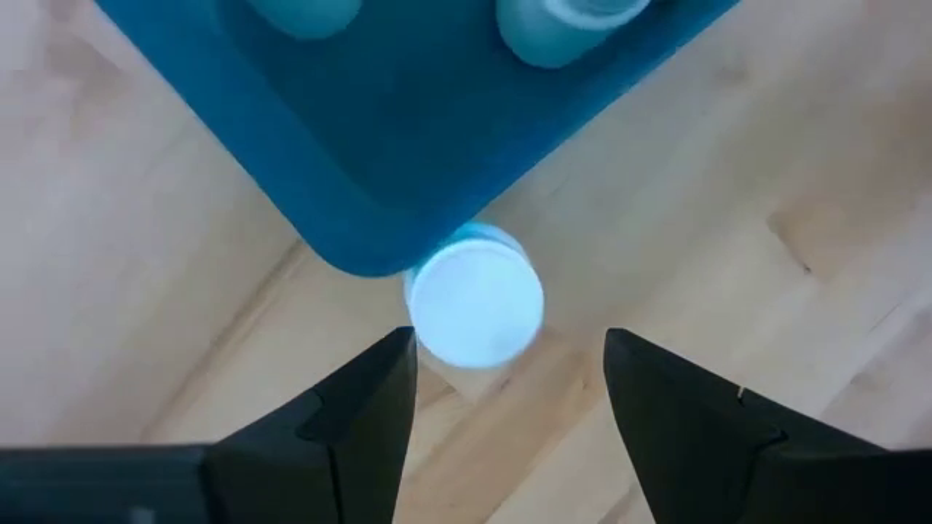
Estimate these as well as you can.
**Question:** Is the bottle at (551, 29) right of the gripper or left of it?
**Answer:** right

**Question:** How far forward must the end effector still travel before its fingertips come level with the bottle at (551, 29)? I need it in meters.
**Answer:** ~0.066 meters

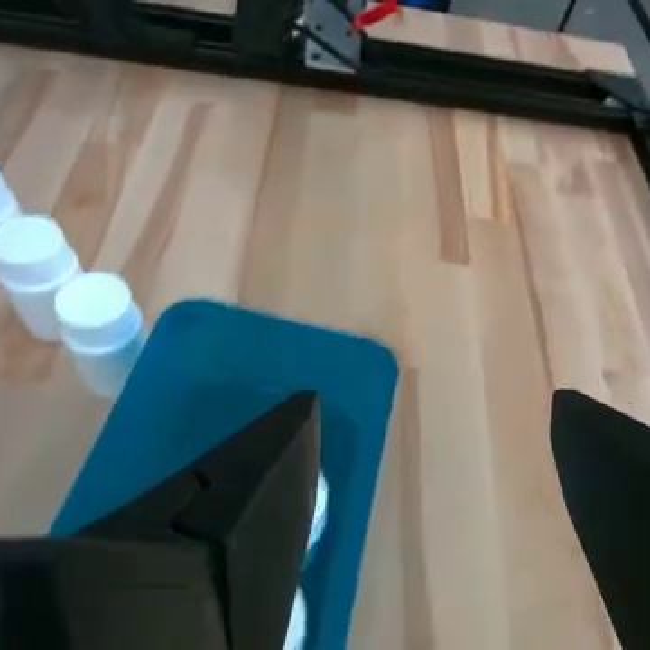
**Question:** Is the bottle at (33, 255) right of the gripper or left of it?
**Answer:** left

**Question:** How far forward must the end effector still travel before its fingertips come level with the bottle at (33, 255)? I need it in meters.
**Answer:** ~0.200 meters

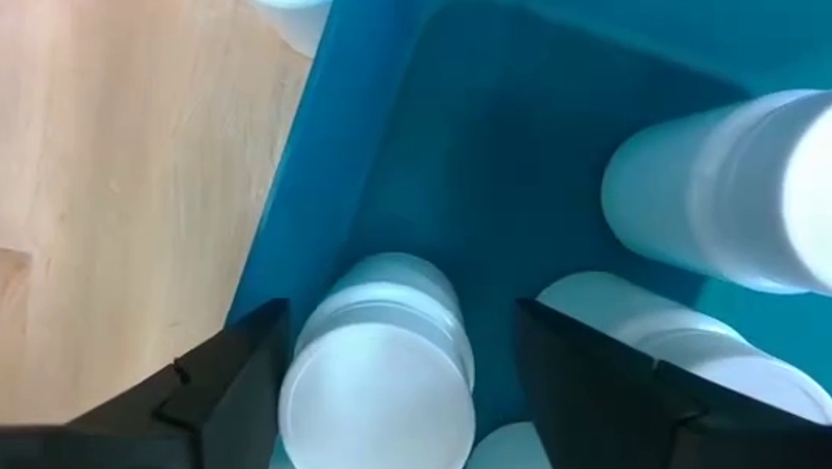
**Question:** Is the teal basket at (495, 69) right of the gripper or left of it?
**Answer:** right

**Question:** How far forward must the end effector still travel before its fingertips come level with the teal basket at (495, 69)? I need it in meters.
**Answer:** ~0.065 meters

